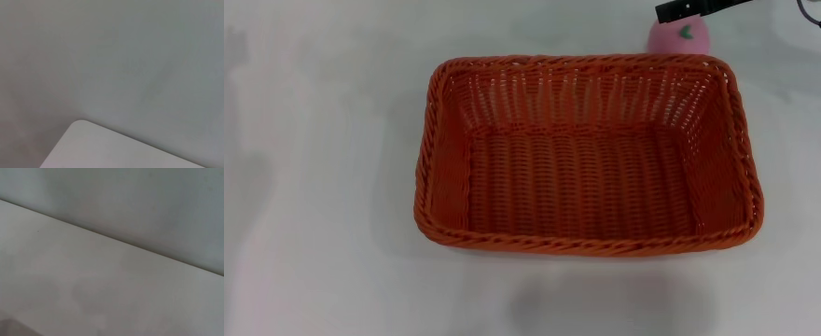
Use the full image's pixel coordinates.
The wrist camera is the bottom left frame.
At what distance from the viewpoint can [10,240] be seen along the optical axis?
0.45 m

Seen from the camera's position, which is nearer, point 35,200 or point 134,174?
point 134,174

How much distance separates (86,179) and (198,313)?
0.845 ft

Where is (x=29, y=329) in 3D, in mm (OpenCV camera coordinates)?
(-122, 111, 309)

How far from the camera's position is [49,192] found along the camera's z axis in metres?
0.41

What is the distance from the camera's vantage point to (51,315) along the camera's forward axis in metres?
0.32

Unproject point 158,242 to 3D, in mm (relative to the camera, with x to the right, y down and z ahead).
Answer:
(77, -18, 371)

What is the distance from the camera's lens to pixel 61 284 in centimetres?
35.5

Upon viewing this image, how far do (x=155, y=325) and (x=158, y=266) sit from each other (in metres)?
0.10

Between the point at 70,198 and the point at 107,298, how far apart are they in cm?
19.5

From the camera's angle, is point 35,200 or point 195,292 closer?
point 195,292

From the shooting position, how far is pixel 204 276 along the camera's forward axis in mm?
334

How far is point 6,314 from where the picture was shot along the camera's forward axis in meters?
0.33

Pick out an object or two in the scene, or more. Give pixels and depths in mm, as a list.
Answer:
- plain grey wall (140, 199): 315 mm

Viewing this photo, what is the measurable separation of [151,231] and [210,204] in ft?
0.36

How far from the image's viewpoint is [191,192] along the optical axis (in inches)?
10.60

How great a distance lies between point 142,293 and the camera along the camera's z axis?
325mm
